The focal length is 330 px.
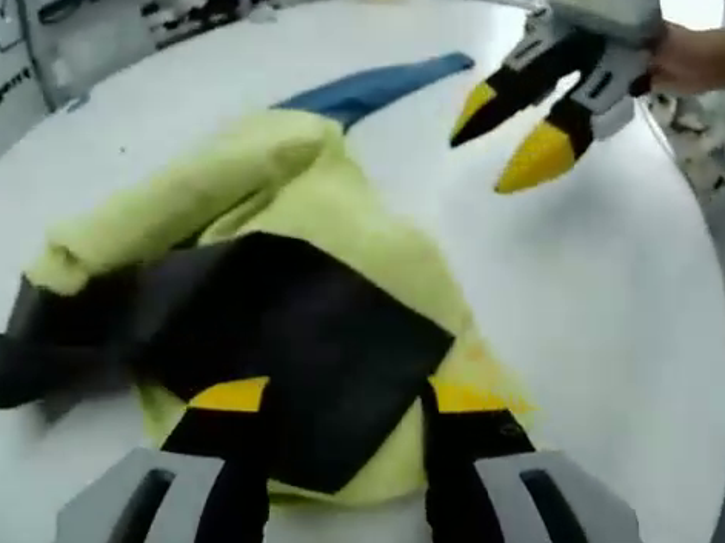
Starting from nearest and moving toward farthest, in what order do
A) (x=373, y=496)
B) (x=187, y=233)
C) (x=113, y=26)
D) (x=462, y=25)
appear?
1. (x=373, y=496)
2. (x=187, y=233)
3. (x=462, y=25)
4. (x=113, y=26)

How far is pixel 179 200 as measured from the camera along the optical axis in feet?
0.501

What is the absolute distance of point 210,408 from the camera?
8.4cm

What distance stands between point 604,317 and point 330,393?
0.149 m

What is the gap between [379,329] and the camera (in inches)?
5.41

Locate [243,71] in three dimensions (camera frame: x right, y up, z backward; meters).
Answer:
(-0.178, 0.299, -0.404)

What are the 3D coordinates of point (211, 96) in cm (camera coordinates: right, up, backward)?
(-19.5, 22.3, -34.7)

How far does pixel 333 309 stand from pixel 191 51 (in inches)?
31.60

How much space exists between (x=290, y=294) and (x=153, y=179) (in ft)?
0.334

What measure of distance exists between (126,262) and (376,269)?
0.417ft

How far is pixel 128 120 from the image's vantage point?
33.1 centimetres

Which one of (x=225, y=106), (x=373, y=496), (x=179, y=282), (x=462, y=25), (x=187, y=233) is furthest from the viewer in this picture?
(x=462, y=25)

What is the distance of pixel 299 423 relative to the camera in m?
0.112

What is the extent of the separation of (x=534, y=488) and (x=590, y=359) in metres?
0.111

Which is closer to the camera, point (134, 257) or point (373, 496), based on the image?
point (373, 496)

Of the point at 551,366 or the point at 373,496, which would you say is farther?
the point at 551,366

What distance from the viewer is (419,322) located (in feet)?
0.462

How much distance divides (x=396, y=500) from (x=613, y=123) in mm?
207

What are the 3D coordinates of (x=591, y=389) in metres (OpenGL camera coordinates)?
(0.111, -0.060, -0.123)

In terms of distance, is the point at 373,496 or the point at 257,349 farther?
the point at 257,349

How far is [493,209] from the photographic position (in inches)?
7.85

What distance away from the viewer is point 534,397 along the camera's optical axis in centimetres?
12.4

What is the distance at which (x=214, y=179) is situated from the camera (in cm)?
16.6
